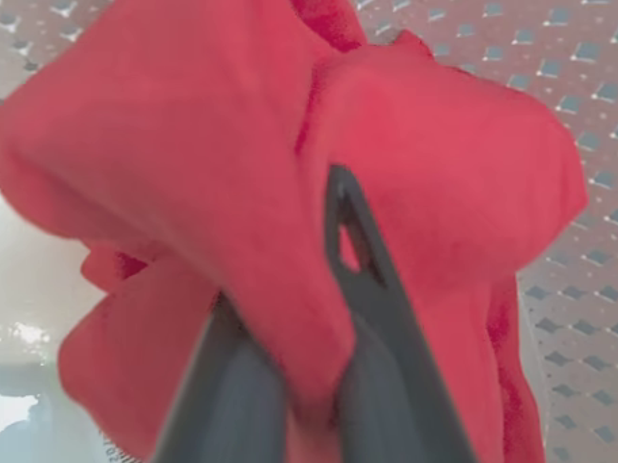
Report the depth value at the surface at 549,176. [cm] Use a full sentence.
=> The distance from the camera to the surface at 549,176 comes out to 14.1 cm.
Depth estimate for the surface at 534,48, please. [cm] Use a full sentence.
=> The surface at 534,48 has a depth from the camera of 18.1 cm.
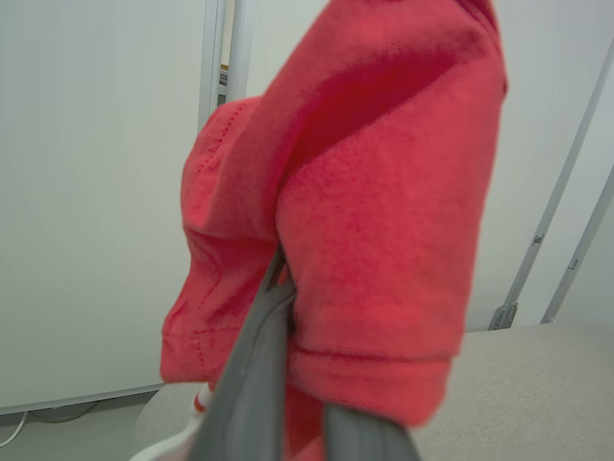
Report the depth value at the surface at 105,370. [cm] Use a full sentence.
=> The distance from the camera to the surface at 105,370 comes out to 66.2 cm.
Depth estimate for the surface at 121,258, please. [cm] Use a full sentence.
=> The surface at 121,258 has a depth from the camera of 58.7 cm.
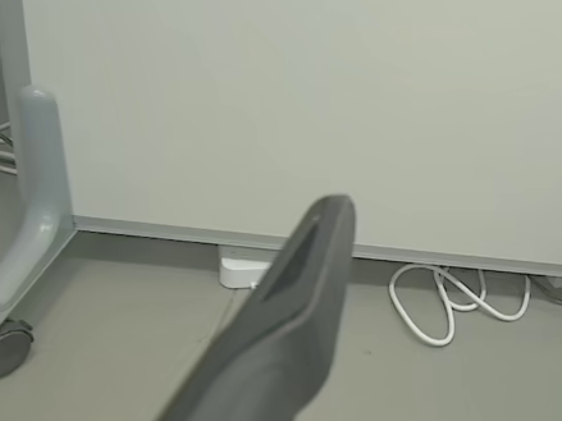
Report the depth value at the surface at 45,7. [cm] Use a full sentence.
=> The distance from the camera to the surface at 45,7 comes out to 72.3 cm.
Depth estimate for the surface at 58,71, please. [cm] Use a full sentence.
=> The surface at 58,71 has a depth from the camera of 76.2 cm.
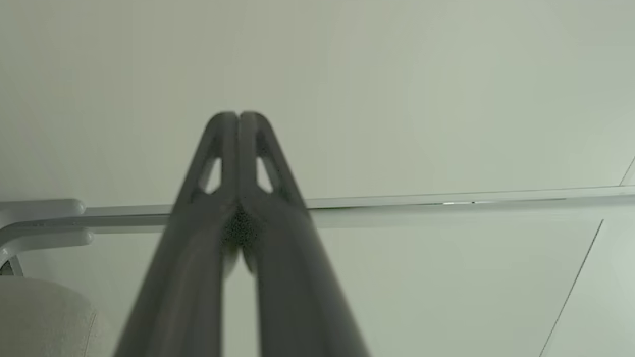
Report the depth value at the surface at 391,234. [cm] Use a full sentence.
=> The distance from the camera to the surface at 391,234 comes out to 101.8 cm.
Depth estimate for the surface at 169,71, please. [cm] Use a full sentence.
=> The surface at 169,71 has a depth from the camera of 71.5 cm.
